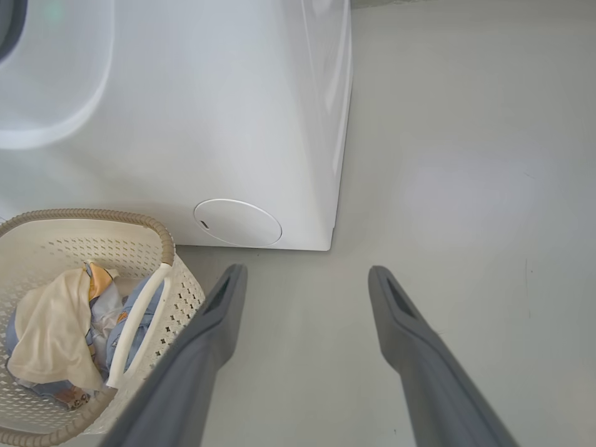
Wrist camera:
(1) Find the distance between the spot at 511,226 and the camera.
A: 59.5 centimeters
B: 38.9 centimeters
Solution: B
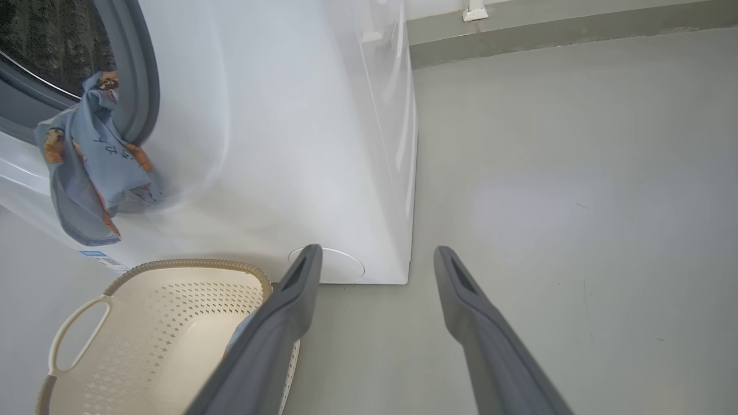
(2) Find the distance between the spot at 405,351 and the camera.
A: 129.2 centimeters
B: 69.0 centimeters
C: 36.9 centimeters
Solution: C
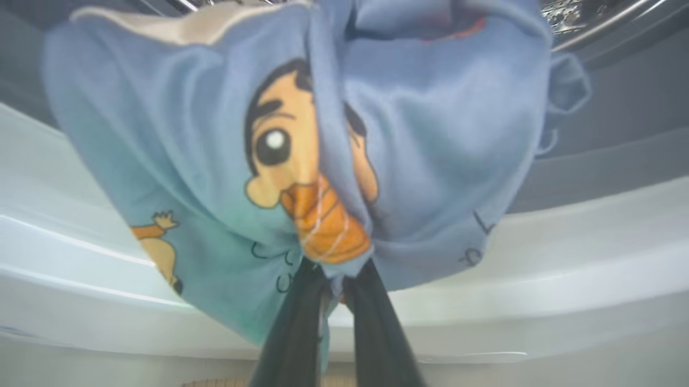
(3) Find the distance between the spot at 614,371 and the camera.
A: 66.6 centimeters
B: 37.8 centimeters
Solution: B
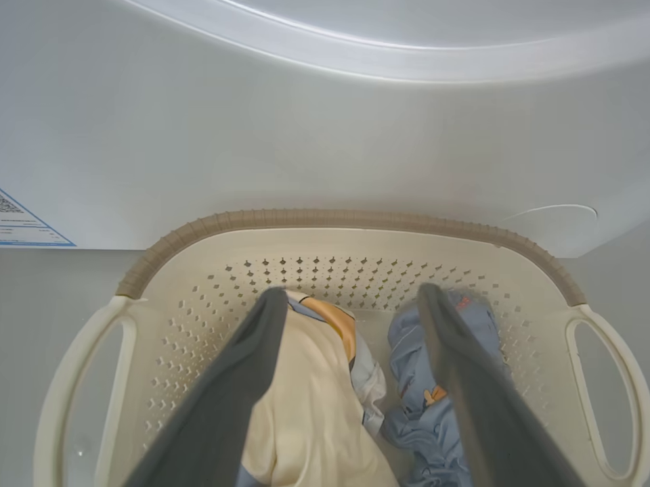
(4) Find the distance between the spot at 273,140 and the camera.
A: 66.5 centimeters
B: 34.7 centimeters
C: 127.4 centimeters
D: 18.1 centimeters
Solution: D
